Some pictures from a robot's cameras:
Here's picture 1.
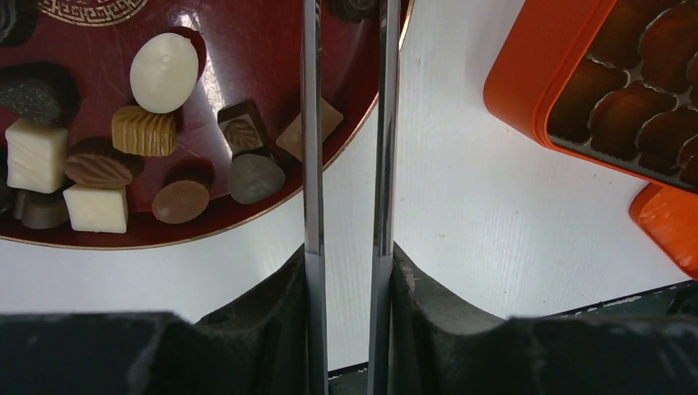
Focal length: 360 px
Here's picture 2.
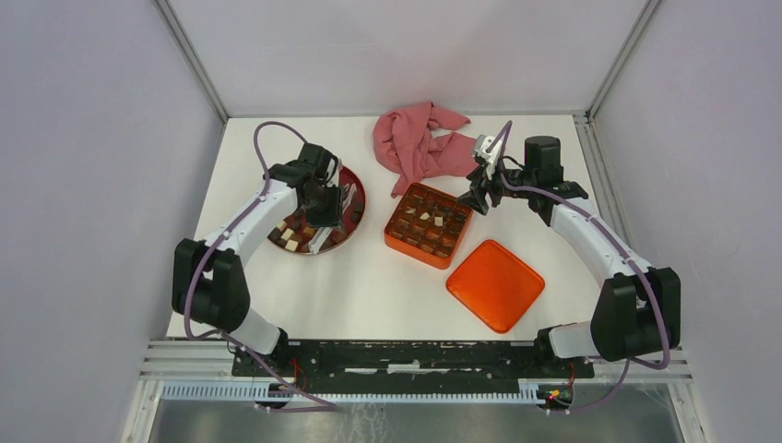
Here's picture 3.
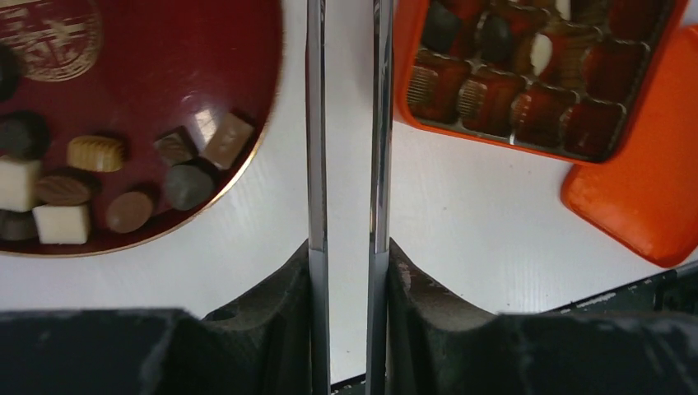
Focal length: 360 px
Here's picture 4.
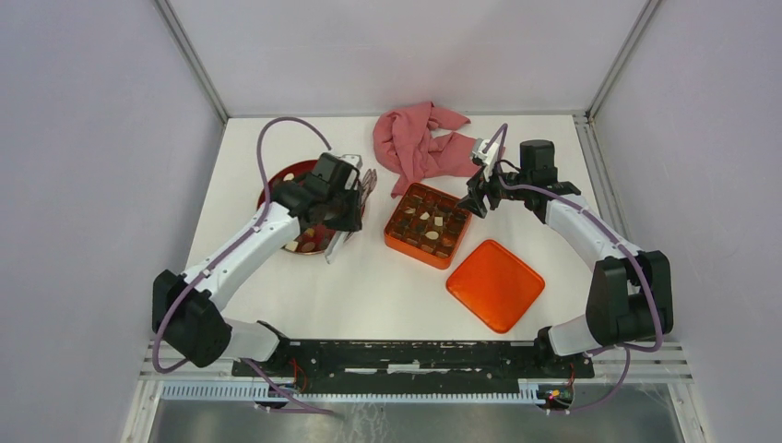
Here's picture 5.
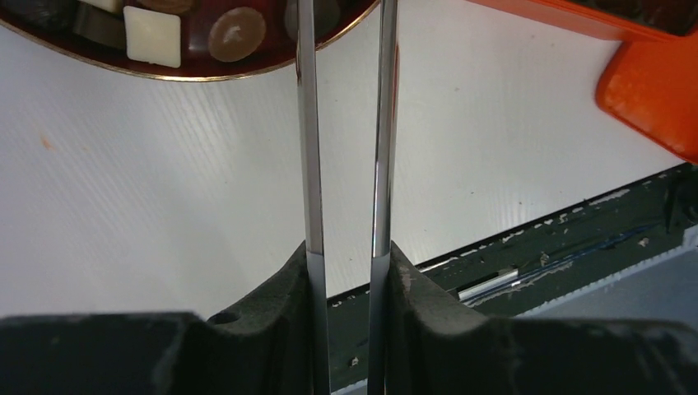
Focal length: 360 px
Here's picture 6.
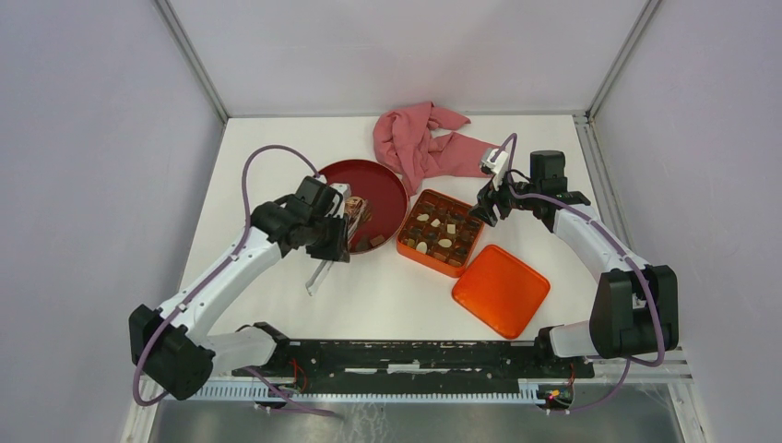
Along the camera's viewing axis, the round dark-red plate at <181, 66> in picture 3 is 9.5 in out.
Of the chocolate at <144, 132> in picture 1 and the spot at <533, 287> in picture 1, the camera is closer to the chocolate at <144, 132> in picture 1.
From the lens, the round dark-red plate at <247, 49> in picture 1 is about 7.2 in away.
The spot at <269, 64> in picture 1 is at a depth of 7.5 in.
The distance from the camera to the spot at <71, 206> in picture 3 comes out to 9.5 in.
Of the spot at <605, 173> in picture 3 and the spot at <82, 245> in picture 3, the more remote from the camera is the spot at <605, 173> in picture 3.
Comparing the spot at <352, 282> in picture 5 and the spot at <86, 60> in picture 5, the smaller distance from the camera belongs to the spot at <86, 60> in picture 5.
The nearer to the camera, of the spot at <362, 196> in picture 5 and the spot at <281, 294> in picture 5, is the spot at <281, 294> in picture 5.
